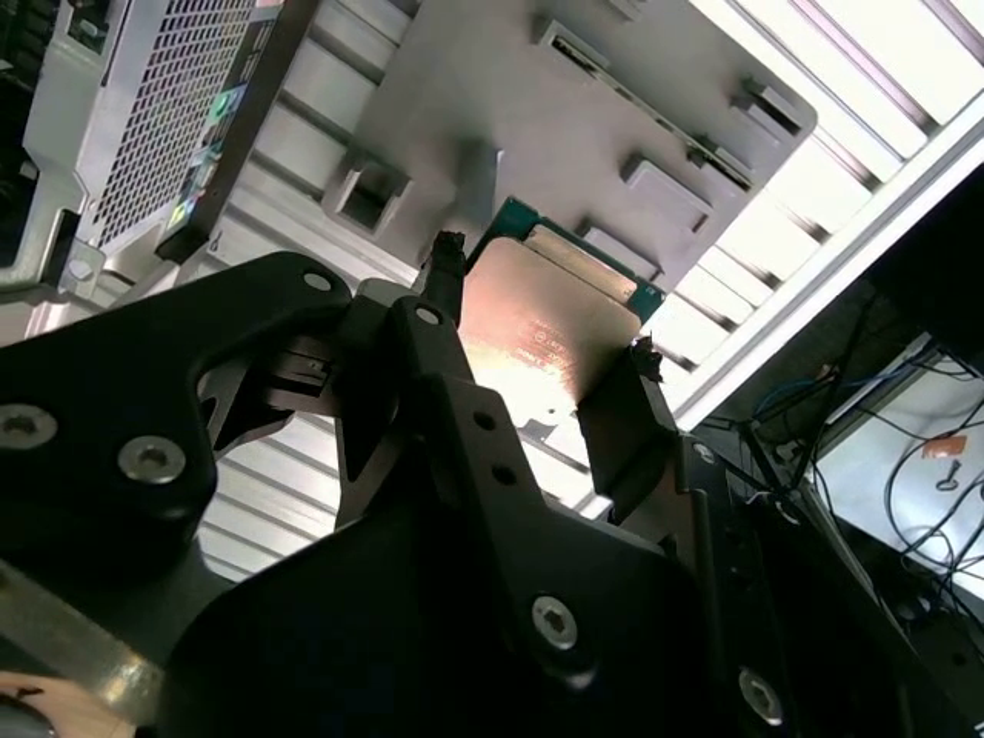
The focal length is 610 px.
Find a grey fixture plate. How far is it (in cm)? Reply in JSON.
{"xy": [472, 76], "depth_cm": 33.3}
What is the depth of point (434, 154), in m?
0.356
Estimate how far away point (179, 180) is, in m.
0.310
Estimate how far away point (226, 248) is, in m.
0.395
